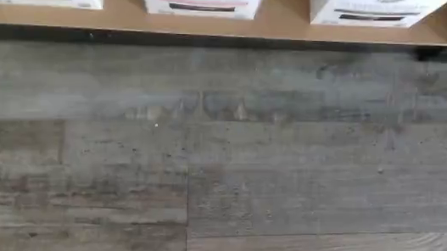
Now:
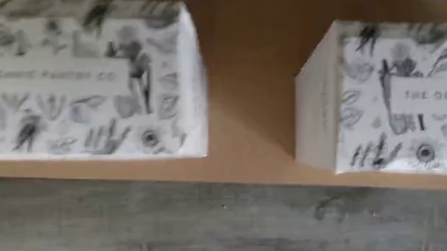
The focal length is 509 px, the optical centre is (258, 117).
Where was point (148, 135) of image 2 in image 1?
out of view
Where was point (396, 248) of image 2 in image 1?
[371, 98]
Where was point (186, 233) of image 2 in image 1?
[229, 86]
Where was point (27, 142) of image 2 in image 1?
out of view
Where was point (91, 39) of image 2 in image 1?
out of view
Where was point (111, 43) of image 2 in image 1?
out of view
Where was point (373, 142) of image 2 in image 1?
out of view
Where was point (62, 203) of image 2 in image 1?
[143, 63]
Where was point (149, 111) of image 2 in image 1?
out of view
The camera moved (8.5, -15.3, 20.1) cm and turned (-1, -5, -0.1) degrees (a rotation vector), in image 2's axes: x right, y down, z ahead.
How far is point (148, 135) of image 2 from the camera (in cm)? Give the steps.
In image 1: out of view, so can't triangulate
Depth ≈ 20.6 cm
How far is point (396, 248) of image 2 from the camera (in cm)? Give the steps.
In image 1: (371, 98)
Lens distortion: small
Corrected for the turn = (371, 98) rotated by (1, 5, 0.1) degrees = (419, 89)
Parallax in y = 89 - 248 = -159 px
Pixels from centre = 89 - 117 = -28 px
Depth = (focal length * move down - pixels from centre * move ahead) / parallax = (509 * (-15.3) - (-28) * 20.1) / (-159) = (-7787.7 - (-562.8)) / (-159) = -7224.9 / (-159) = 45.4 cm
